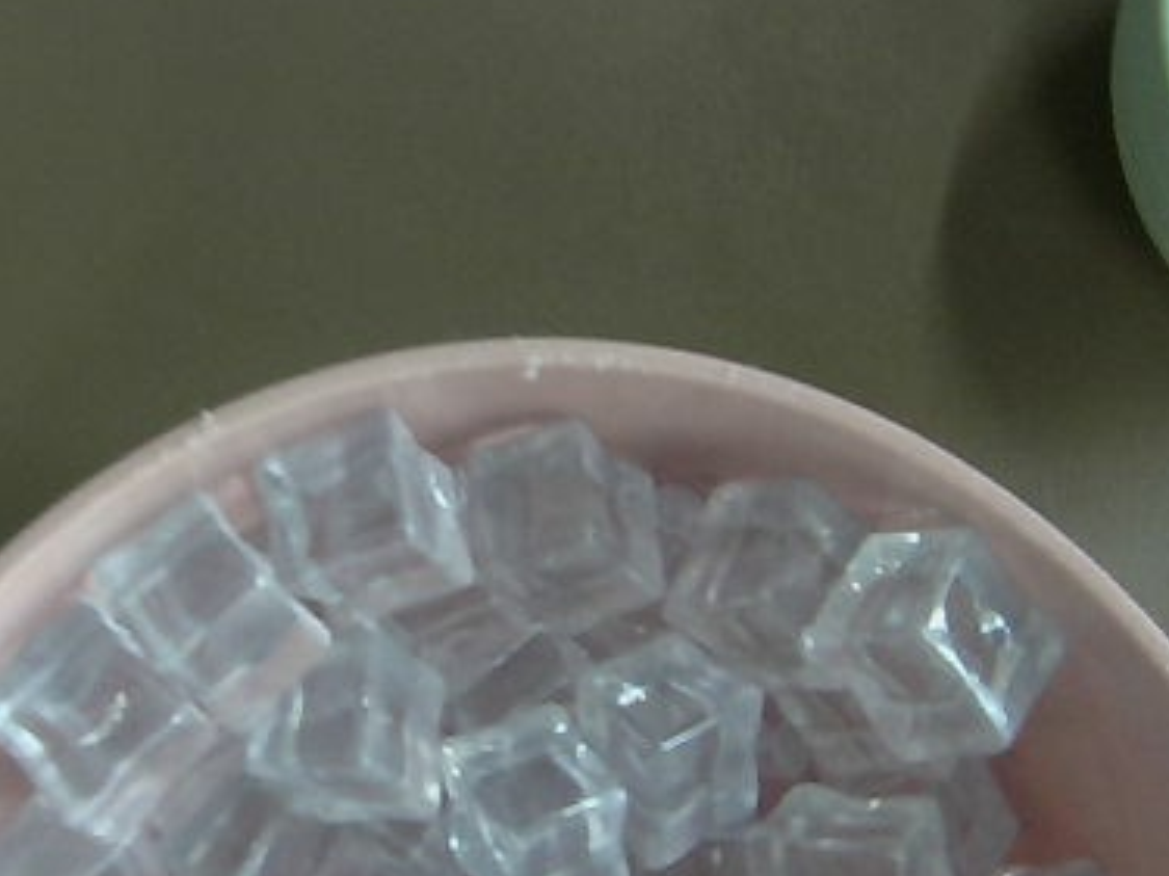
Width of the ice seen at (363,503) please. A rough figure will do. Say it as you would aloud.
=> three centimetres
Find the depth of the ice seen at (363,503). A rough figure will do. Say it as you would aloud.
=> twenty centimetres
